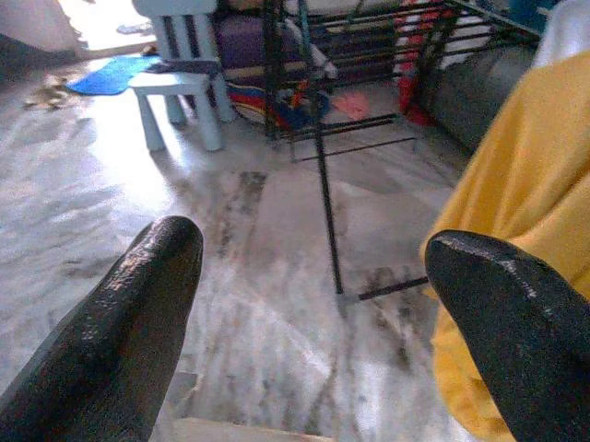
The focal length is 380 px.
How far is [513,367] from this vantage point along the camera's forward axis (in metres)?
0.070

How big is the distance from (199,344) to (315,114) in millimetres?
595

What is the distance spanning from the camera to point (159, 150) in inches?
59.22

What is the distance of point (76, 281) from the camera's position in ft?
3.430

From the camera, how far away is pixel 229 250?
110.6cm

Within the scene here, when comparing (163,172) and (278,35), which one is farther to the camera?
(163,172)

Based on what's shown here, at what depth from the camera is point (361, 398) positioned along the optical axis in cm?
79.8

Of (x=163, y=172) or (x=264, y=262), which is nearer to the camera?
(x=264, y=262)

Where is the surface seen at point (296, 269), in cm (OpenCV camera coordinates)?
(-0.7, 13.6, 104.7)

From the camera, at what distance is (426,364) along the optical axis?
0.845m

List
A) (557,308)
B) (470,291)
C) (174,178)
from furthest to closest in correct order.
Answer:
(174,178)
(470,291)
(557,308)

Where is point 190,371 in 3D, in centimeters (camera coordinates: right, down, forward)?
(-24.7, 34.4, 85.3)

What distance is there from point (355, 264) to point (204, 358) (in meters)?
0.461

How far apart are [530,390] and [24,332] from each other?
1159 millimetres

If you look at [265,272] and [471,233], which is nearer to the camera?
[471,233]

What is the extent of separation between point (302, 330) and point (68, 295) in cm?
64.2

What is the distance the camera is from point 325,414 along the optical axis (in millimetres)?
778

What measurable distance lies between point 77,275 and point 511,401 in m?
1.200

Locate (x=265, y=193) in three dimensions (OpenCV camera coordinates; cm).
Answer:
(-11.6, -9.1, 128.4)

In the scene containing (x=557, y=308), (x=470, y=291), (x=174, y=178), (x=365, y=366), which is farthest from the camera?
(x=174, y=178)

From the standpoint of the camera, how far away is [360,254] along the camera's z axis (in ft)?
3.534

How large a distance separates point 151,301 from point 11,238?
1416 mm

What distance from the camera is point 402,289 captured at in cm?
98.2
